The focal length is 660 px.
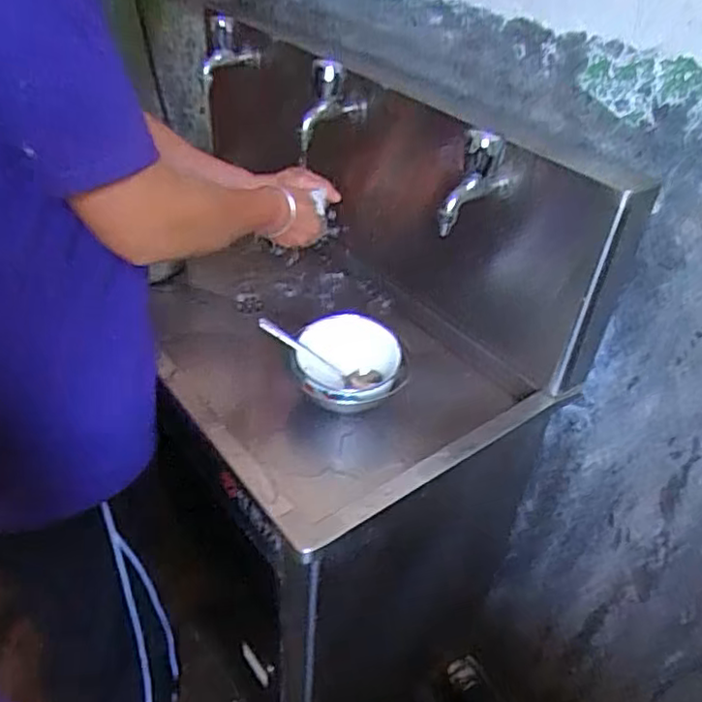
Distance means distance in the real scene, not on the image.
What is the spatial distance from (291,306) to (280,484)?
0.387 m

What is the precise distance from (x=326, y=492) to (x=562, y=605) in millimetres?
619

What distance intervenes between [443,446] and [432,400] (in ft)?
0.389

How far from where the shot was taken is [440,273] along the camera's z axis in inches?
37.56

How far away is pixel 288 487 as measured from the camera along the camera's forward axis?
0.646 m

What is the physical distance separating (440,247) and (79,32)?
0.538 metres

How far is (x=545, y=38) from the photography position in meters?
0.704

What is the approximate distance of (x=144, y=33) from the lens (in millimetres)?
1533

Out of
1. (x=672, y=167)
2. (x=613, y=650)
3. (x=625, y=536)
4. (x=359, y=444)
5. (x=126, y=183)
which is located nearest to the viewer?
(x=126, y=183)

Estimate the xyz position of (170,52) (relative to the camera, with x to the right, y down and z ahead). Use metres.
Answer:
(-0.404, -0.668, 1.490)

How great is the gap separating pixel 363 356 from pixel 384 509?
219mm

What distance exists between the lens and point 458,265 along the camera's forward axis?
3.087ft

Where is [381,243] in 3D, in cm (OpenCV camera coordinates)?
(4.3, -15.6, 96.7)

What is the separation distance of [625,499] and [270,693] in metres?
0.814

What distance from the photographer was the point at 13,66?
1.775ft

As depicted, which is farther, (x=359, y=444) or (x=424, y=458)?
(x=359, y=444)

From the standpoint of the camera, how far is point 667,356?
2.437 feet

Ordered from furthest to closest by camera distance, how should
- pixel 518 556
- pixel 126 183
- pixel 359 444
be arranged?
pixel 518 556, pixel 359 444, pixel 126 183

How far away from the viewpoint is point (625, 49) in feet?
2.120

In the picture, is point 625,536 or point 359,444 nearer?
point 359,444

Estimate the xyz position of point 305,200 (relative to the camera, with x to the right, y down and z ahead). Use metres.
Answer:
(-0.059, -0.192, 0.852)

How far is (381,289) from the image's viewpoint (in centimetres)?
97.2

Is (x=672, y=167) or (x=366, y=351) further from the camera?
(x=366, y=351)
